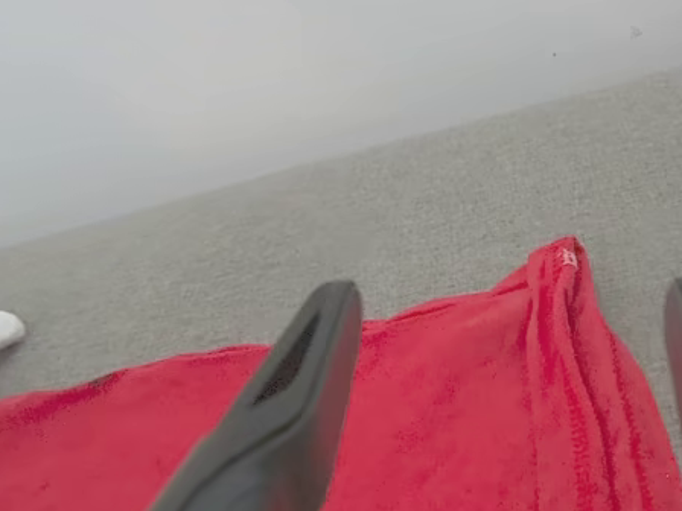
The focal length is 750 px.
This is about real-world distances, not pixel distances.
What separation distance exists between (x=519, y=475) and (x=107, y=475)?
154 mm

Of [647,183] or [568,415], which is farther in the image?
[647,183]

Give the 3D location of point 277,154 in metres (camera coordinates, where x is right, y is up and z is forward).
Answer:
(-0.050, 0.084, 0.636)

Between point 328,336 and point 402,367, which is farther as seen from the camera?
point 402,367

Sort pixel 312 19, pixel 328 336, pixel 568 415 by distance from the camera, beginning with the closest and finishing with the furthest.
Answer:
pixel 328 336 < pixel 568 415 < pixel 312 19

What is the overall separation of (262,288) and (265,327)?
1.21 inches

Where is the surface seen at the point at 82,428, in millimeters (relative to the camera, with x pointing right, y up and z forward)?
(-98, -66, 328)

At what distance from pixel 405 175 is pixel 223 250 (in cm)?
9.9

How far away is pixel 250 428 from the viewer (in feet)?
0.28

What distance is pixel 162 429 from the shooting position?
0.31 m

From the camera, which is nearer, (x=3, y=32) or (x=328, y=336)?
(x=328, y=336)

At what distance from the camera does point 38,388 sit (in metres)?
0.37

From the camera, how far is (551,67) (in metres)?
0.56

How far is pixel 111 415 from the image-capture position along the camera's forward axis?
1.068 ft

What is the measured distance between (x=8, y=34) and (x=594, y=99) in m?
0.44

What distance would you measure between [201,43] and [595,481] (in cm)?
46.4

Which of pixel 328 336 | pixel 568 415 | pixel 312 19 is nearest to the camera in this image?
pixel 328 336

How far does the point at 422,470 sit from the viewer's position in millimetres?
249

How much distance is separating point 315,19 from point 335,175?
18.9cm

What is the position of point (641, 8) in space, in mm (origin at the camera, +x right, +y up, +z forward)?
(223, 184, 520)

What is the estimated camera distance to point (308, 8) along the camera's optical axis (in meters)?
0.55

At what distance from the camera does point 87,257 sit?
45.4 centimetres

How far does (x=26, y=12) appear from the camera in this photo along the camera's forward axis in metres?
0.58
